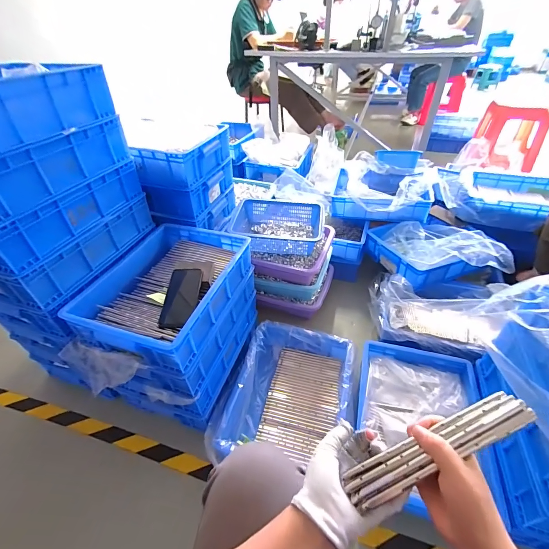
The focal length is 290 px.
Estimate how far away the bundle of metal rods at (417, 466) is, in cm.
31.2
